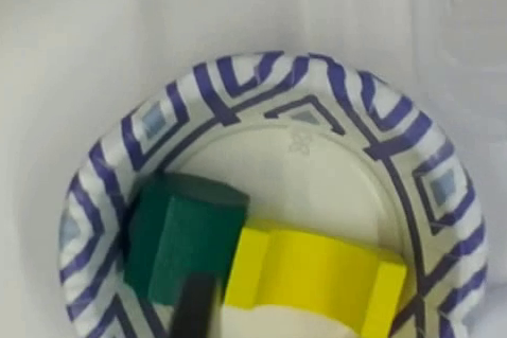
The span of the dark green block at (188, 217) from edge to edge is 0.039 meters.
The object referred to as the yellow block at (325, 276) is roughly 0.061 meters long.
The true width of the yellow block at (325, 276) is 0.029 meters.
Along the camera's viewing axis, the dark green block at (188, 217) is 0.270 meters out.
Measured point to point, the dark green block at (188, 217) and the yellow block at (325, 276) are 0.055 meters apart.
